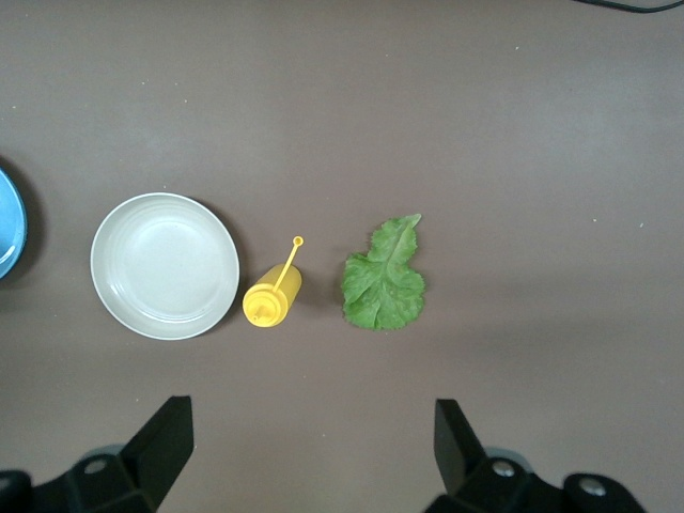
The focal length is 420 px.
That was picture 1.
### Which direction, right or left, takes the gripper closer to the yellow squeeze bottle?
left

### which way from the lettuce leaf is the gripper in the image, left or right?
left

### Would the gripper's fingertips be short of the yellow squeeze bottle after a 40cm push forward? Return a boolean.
False

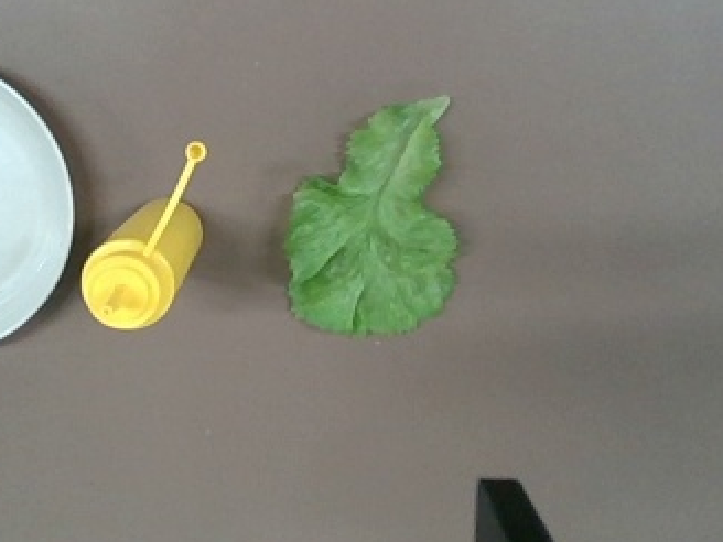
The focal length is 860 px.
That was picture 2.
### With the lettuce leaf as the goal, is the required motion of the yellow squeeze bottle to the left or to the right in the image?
right

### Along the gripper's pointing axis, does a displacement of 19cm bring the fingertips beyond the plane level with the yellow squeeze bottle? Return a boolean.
False

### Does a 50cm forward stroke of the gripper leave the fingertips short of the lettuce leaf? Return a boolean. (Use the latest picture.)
False

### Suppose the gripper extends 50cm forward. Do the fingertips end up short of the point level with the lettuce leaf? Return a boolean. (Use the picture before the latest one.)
False

